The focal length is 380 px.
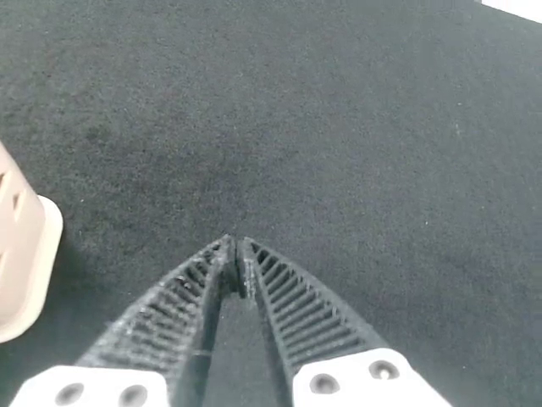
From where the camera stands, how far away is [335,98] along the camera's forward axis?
0.272m

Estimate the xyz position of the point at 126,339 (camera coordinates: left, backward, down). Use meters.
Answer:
(0.031, -0.087, 0.032)

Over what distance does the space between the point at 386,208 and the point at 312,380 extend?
0.596 ft

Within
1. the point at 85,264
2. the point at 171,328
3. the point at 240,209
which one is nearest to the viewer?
the point at 171,328

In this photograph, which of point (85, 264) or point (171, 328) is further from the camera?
point (85, 264)

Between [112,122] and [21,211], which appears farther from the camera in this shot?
[112,122]

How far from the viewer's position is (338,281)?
213mm

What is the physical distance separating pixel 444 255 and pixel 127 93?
0.218 meters

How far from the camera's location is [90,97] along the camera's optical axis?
0.233 m

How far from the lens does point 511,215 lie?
0.852 ft

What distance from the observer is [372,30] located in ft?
1.016

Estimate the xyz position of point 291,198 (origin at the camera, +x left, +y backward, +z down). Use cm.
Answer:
(-1.5, -23.0, 0.1)

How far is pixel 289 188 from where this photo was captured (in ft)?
0.764

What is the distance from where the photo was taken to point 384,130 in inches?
10.56

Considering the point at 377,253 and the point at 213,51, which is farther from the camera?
the point at 213,51

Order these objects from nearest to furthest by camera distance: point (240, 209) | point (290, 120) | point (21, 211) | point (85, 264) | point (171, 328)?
point (171, 328) < point (21, 211) < point (85, 264) < point (240, 209) < point (290, 120)

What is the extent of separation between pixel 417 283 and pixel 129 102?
0.203 metres

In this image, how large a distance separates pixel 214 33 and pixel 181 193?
129 mm

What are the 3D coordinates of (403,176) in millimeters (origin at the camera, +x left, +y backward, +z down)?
(-91, -255, -14)

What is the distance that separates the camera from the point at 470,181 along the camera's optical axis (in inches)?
10.43

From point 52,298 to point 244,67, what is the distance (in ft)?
0.601

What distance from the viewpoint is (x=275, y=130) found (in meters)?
0.249

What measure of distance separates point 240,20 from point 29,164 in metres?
0.175
